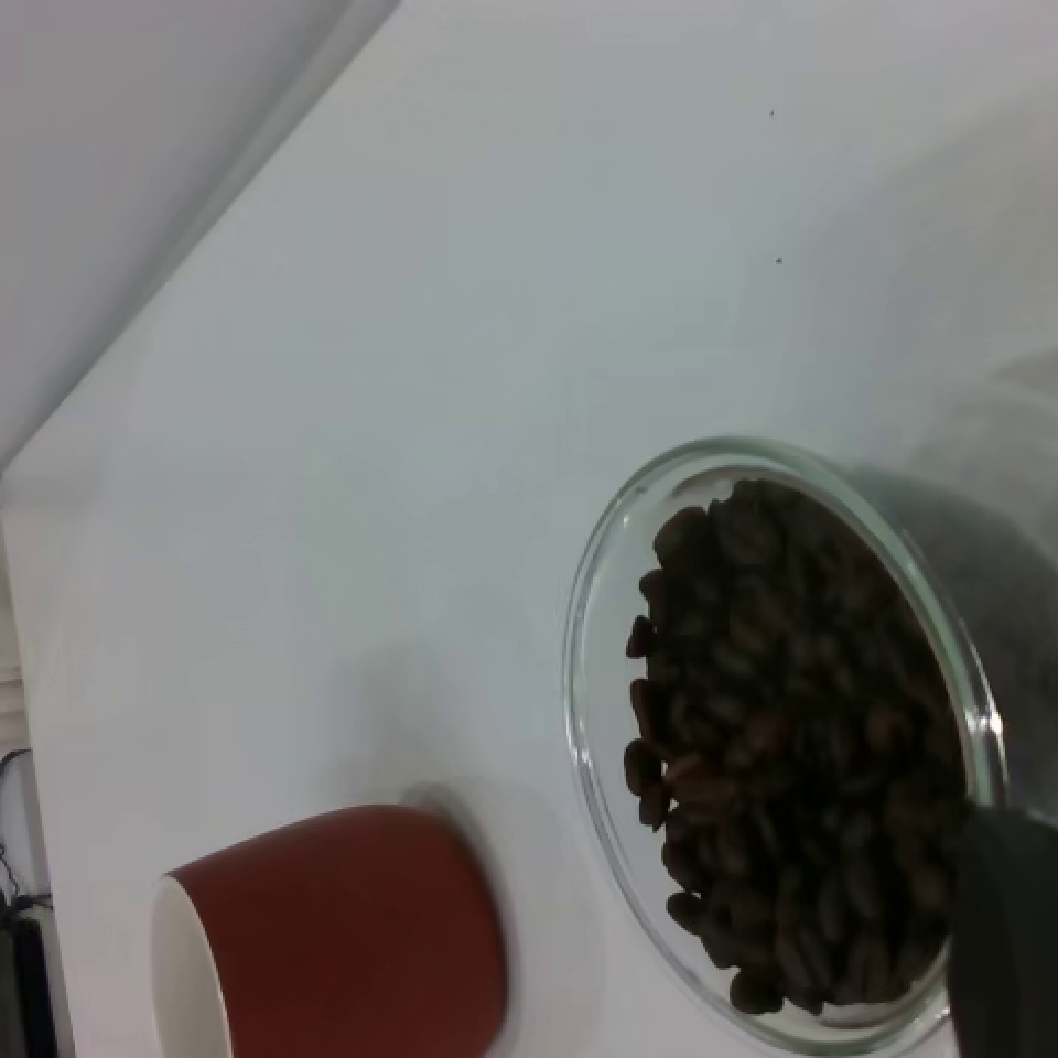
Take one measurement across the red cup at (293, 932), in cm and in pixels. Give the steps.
Actual size ≈ 10.3 cm
Edges: (153, 932), (499, 932)
Size in the image = 499 - 153 = 346 px
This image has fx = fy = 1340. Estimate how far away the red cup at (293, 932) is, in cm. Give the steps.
Distance from the camera = focal length × actual size / size in the image = 1340 × 10.3 / 346 = 39.9 cm
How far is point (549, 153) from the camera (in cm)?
34.5
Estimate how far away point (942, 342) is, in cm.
24.7
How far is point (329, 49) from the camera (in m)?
0.439
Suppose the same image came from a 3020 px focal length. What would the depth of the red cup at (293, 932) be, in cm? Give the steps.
Distance from the camera = focal length × actual size / size in the image = 3020 × 10.3 / 346 = 89.9 cm
